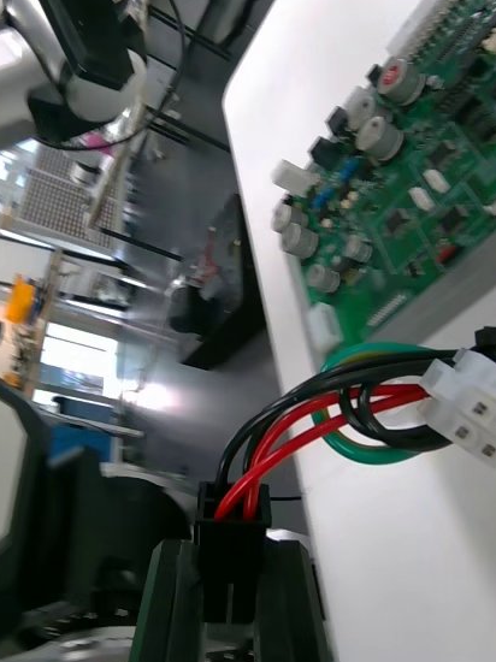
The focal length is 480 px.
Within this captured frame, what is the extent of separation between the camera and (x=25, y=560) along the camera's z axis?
349 millimetres

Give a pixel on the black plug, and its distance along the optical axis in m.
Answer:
[229,535], 0.087 m

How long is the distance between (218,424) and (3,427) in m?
1.804

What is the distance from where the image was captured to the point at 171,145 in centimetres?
389.9

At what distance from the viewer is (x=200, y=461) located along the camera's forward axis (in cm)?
215.4

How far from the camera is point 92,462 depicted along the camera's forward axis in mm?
436

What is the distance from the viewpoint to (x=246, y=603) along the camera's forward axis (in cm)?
9.0

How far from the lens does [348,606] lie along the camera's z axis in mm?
378

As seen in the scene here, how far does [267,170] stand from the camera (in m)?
0.749

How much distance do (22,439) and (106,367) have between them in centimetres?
351.7

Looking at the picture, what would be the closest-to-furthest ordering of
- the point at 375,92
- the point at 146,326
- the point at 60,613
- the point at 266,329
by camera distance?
the point at 375,92 < the point at 60,613 < the point at 266,329 < the point at 146,326

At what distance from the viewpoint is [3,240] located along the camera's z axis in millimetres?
3750

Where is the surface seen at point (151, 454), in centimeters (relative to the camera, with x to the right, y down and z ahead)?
(-54.3, 69.0, 264.5)

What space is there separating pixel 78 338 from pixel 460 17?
3907 millimetres

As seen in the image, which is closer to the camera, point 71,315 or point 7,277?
point 7,277

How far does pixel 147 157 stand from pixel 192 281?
2723mm

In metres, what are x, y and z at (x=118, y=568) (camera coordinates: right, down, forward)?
(-0.111, 0.205, 0.404)

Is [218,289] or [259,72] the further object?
[218,289]
